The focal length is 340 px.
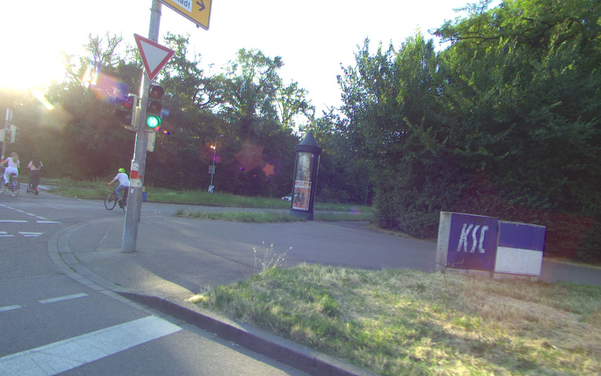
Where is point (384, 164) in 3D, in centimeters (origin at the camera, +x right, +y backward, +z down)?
(416, -1665, -111)

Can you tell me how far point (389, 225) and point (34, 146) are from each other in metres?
37.9

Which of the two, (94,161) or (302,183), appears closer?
(302,183)

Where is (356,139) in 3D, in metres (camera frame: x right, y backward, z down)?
(3.09, -18.75, -2.60)

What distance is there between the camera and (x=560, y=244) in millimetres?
12828

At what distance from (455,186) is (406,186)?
2076mm

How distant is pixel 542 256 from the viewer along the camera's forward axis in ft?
24.4

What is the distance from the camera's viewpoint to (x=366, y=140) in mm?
18388

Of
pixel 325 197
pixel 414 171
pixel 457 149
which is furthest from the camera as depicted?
pixel 325 197

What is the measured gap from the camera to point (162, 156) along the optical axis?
1468 inches

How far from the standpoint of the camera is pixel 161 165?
40.5 meters

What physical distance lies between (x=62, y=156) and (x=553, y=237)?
38.9 metres

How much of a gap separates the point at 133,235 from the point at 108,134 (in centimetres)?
3176

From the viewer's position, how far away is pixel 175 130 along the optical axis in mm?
39578

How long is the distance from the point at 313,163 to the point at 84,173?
91.6 feet

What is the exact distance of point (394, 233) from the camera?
16.9 meters

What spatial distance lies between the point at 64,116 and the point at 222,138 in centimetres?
1890

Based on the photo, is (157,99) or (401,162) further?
(401,162)

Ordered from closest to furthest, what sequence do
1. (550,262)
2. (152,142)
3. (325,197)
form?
1. (152,142)
2. (550,262)
3. (325,197)

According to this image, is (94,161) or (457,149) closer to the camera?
(457,149)

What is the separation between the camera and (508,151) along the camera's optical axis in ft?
44.0

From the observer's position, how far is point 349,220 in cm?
2515

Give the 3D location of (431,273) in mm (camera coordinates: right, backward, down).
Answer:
(2976, -7663, 1887)
